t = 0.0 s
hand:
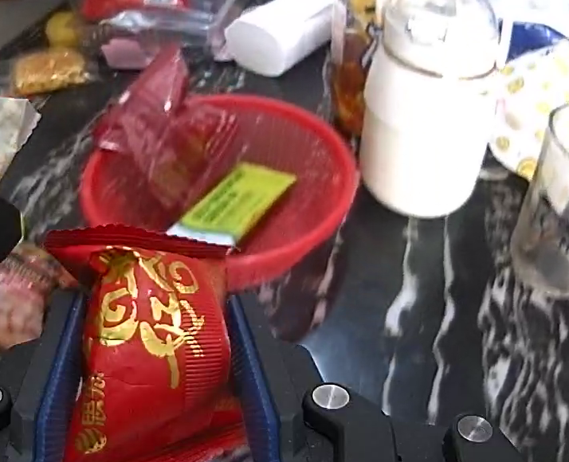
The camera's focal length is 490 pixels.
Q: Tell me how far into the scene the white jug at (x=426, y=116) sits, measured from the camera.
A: 29.8cm.
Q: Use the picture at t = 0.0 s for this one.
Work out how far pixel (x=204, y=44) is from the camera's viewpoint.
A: 52.3cm.
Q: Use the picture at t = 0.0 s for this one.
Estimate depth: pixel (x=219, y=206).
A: 34.6cm.
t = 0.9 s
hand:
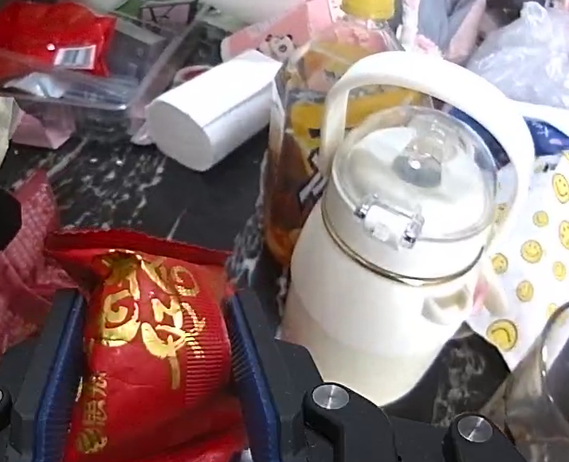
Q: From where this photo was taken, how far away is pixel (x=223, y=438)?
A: 11.2cm.
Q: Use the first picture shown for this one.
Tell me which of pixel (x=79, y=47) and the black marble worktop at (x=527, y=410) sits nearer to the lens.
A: The black marble worktop at (x=527, y=410).
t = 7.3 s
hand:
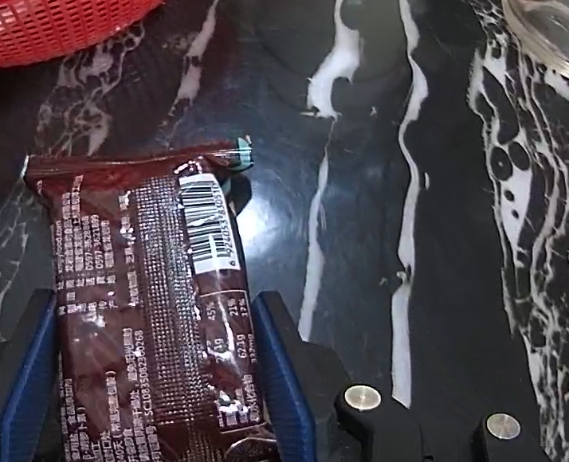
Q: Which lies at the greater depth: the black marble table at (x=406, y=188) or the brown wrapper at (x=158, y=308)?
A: The black marble table.
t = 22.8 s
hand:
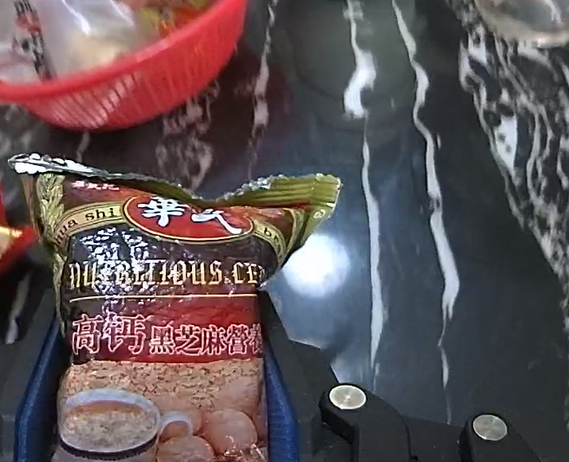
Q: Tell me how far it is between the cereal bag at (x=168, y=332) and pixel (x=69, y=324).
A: 2.0cm.
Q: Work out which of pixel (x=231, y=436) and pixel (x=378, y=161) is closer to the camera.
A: Pixel (x=231, y=436).
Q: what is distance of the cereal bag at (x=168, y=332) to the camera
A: 8.6cm.
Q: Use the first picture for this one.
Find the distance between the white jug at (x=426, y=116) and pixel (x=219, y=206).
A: 15.6cm.
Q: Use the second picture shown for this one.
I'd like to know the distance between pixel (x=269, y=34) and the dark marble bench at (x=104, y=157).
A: 20.9cm.
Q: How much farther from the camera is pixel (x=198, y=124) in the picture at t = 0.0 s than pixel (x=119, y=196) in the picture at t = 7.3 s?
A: 22.1cm.
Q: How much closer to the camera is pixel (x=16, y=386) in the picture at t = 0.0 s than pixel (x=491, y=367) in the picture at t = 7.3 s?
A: 5.7cm.
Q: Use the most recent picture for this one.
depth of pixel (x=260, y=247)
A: 10.2cm.
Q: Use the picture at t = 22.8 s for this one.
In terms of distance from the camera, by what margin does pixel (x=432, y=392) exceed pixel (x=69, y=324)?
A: 7.6cm.
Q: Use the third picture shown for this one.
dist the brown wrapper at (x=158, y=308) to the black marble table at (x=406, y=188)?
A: 9.0cm.
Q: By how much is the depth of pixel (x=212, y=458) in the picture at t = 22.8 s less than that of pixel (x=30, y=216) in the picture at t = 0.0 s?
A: 27.2cm.
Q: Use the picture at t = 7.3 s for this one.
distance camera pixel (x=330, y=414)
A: 8.3cm.
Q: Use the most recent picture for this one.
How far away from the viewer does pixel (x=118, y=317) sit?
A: 8.4cm.
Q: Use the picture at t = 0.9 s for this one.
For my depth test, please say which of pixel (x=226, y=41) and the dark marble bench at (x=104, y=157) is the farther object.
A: Pixel (x=226, y=41).
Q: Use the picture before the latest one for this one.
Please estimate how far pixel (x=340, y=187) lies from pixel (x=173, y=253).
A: 6.4cm.
